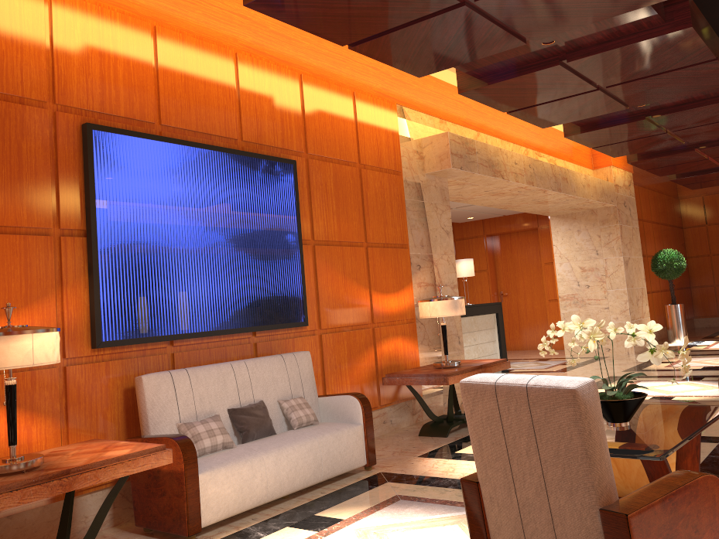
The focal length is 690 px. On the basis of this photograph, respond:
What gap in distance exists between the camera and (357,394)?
5.38m

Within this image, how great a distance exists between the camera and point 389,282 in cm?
705

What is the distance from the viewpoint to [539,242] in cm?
1495

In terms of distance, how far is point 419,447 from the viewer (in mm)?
6033

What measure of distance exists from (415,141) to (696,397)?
413 centimetres

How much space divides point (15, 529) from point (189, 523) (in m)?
0.98

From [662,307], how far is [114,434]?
14.1 metres

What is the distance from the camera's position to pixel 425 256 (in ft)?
25.4

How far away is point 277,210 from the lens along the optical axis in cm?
576

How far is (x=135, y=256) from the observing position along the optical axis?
4619 millimetres

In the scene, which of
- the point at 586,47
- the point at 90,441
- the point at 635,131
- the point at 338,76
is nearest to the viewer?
the point at 90,441

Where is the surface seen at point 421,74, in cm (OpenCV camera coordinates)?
(56, -175, 608)

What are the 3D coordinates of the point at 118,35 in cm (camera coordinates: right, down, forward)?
(-168, -163, 473)

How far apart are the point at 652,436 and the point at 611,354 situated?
9859 mm

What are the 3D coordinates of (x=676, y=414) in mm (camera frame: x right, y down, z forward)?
(1802, 825, 3914)

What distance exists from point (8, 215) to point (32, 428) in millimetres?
1245

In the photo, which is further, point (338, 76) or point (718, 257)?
point (718, 257)

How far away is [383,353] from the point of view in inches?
269

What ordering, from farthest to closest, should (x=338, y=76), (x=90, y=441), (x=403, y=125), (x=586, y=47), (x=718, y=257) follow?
(x=718, y=257), (x=403, y=125), (x=338, y=76), (x=586, y=47), (x=90, y=441)

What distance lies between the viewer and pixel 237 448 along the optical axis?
4.52 m

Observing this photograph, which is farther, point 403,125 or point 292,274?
point 403,125

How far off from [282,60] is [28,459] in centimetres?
405
